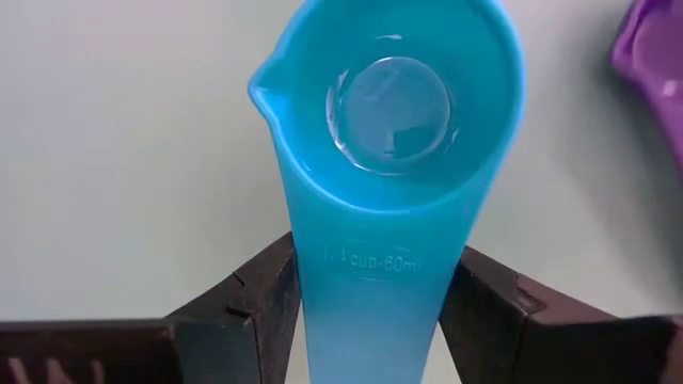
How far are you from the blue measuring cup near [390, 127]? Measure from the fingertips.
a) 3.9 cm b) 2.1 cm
a
